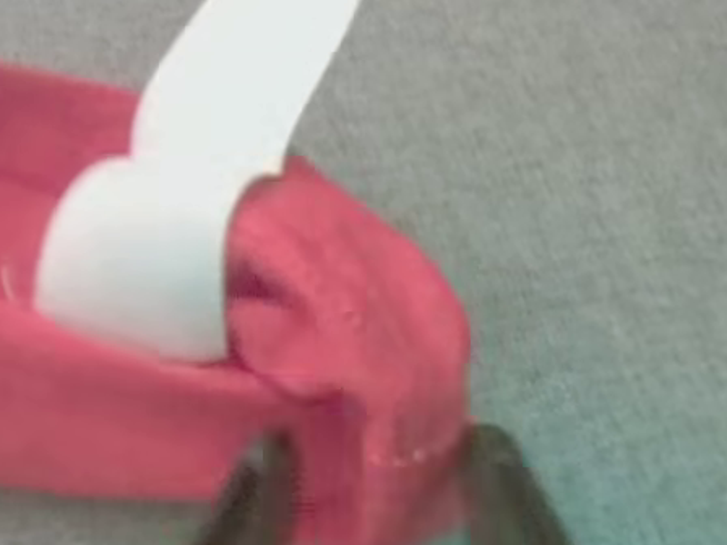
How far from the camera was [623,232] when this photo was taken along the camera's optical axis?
14.0 cm

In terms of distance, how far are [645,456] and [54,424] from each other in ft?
0.290

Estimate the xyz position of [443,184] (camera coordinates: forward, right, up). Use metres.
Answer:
(0.147, 0.014, 0.016)

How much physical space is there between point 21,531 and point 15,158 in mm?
58

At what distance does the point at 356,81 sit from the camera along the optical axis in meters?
0.162

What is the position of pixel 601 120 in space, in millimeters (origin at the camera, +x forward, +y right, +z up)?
(156, 45, 28)

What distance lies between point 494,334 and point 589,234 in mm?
27

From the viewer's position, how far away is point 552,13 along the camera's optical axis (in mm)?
173

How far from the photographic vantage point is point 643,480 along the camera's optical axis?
0.380ft

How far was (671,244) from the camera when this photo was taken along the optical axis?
0.457 feet

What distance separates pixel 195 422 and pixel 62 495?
23mm

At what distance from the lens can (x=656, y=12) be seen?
0.568ft

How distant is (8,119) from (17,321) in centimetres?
3.3

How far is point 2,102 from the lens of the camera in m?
0.125

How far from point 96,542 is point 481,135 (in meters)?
0.098

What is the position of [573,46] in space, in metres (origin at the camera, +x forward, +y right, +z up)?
(0.167, 0.042, 0.045)

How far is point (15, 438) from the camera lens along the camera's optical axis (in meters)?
0.116

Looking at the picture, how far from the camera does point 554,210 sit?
0.470 ft
